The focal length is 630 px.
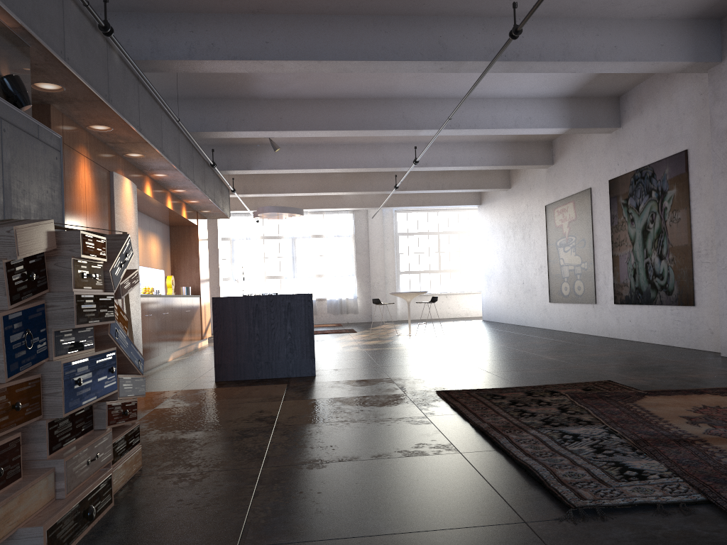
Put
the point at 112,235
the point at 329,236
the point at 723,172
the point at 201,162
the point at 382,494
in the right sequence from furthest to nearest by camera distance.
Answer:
the point at 329,236 → the point at 201,162 → the point at 723,172 → the point at 112,235 → the point at 382,494

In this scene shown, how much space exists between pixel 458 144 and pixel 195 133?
555cm

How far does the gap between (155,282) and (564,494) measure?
10583mm

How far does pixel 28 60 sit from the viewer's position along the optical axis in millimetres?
4277

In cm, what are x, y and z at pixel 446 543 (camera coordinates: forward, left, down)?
(228, -21, 93)

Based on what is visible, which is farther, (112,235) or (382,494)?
(112,235)

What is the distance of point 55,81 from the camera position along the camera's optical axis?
16.4ft

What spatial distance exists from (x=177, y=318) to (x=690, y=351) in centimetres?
774

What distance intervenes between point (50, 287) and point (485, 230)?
16444 millimetres

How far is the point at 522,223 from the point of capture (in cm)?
1519

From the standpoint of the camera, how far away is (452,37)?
6978 mm

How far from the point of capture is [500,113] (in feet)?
32.8

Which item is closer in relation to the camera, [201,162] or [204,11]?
[204,11]

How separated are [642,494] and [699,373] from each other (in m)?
4.09

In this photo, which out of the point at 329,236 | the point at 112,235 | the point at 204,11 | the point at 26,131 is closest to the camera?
the point at 112,235

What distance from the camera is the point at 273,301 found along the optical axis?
7.25m

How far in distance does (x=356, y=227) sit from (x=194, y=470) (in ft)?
59.0

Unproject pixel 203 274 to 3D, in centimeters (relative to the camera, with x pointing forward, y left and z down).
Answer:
(1289, 383, -23)

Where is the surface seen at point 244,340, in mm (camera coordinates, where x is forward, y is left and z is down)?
(7205, 1669, 628)

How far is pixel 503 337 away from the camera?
11932 millimetres

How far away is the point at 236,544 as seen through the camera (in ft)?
7.72

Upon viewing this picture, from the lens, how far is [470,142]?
1294cm

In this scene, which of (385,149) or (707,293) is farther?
(385,149)
